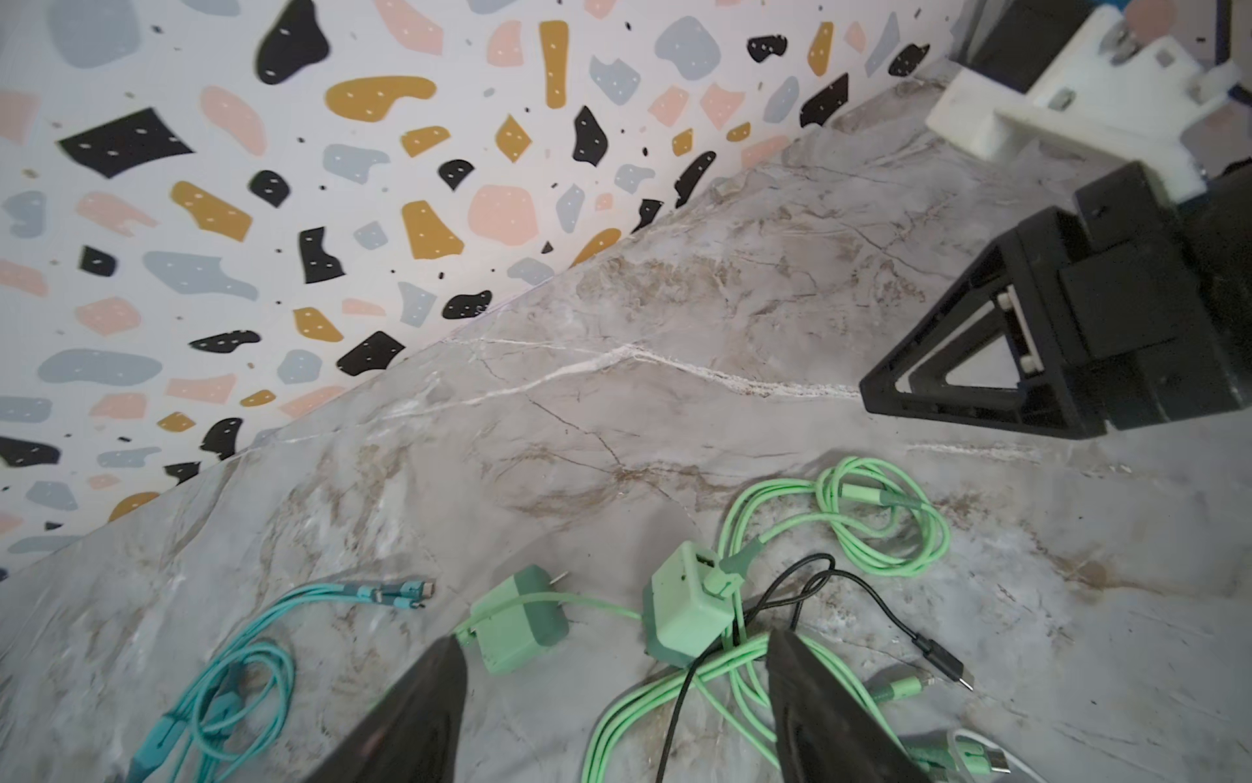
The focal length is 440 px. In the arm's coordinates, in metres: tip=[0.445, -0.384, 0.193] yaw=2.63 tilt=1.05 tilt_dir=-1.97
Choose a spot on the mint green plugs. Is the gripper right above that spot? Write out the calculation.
Mint green plugs: at (688, 613)
Spot straight below the gripper: (681, 683)
Offset right in the image ~ 0.009 m
Offset up in the image ~ 0.025 m
Image right, in the arm's axes = (cos(yaw), sin(yaw)) = (cos(2.63), sin(2.63)) = (-0.872, 0.490)
Image up, in the arm's axes = (-sin(yaw), cos(yaw)) = (-0.490, -0.872)
Move = offset right * image right + offset up * image up = 0.009 * (-0.872, 0.490) + 0.025 * (-0.490, -0.872) = (-0.020, -0.017) m
Target = tip + move = (0.445, -0.384) + (-0.020, -0.017) = (0.425, -0.401) m
Length of the move = sqrt((-0.020)**2 + (-0.017)**2) = 0.026 m
Lined up (within 0.02 m)? 0.026 >= 0.02, so no
